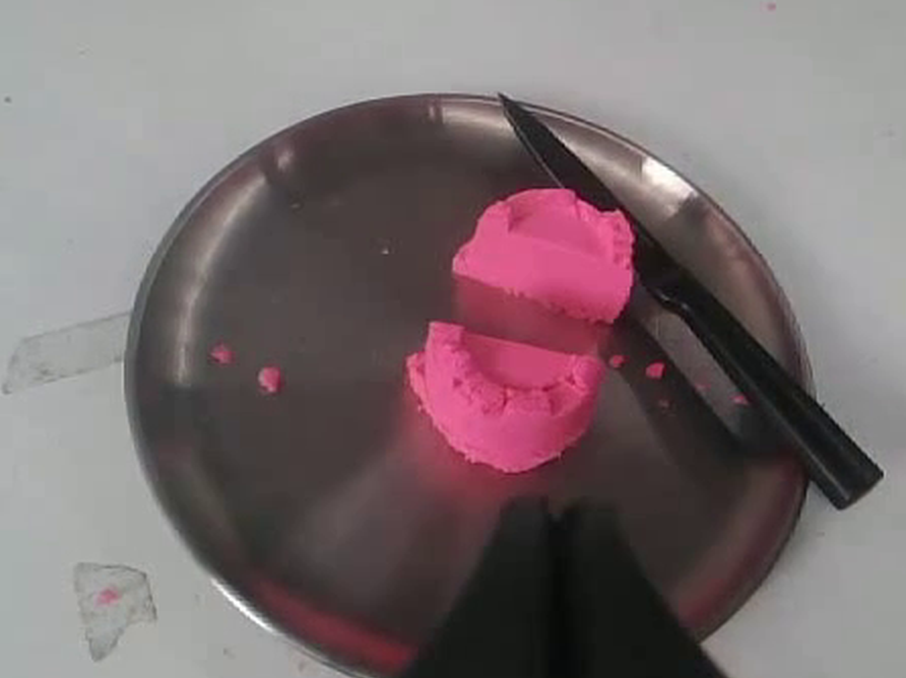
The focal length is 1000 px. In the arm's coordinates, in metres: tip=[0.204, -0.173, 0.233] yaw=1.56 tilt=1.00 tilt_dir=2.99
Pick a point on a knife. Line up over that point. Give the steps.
Knife: at (712, 321)
Where the gripper would land: below the picture
Gap right in the picture ≈ 0.108 m
Gap up in the picture ≈ 0.185 m
Picture right, in the arm's axes = (cos(yaw), sin(yaw)) = (cos(1.56), sin(1.56)) = (0.011, 1.000)
Picture up, in the arm's axes = (-sin(yaw), cos(yaw)) = (-1.000, 0.011)
Move = gap right × picture right + gap up × picture up = 0.108 × (0.011, 1.000) + 0.185 × (-1.000, 0.011) = (-0.184, 0.110) m
Target = tip + move = (0.204, -0.173) + (-0.184, 0.110) = (0.020, -0.063) m
Distance to move = √((-0.184)² + 0.110²) = 0.214 m
Lined up already (within 0.02 m)? 0.214 ≥ 0.02, so no
